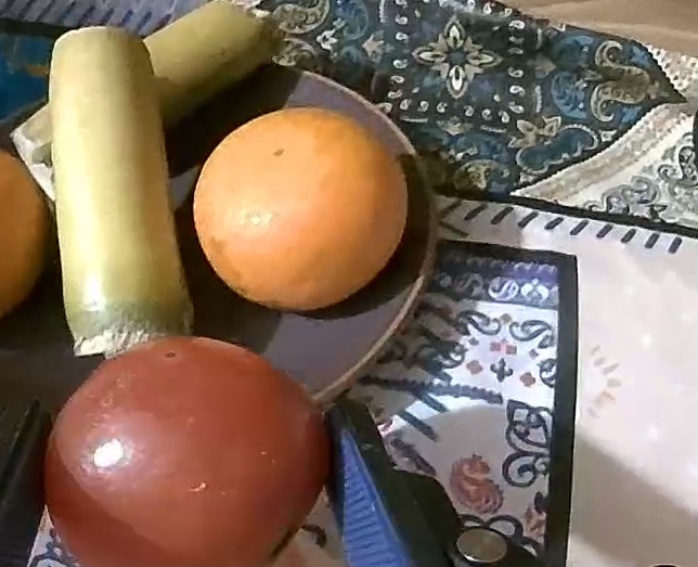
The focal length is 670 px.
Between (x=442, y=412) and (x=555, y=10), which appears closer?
(x=442, y=412)

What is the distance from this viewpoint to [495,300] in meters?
0.212

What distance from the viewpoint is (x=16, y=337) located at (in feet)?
0.639

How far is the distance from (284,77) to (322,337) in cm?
12.7

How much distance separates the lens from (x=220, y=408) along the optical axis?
102 millimetres

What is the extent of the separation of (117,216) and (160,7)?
171 mm

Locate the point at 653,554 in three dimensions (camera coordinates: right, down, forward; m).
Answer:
(0.085, 0.070, 0.156)

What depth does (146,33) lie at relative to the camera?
303 millimetres

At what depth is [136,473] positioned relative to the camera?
9.5cm

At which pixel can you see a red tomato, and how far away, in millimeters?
(186, 469), 96 millimeters

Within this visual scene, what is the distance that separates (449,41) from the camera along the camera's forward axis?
285 millimetres

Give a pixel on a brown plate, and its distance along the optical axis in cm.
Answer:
(354,361), 17.5 cm

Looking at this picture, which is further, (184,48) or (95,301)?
(184,48)

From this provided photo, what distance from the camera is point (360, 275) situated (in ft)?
0.608

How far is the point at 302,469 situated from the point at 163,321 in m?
0.081

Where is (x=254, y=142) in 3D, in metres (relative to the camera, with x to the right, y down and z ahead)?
(-0.026, -0.040, 0.186)

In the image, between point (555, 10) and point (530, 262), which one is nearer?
point (530, 262)

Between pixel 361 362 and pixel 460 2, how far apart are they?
178 mm

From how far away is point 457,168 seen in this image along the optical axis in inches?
10.55
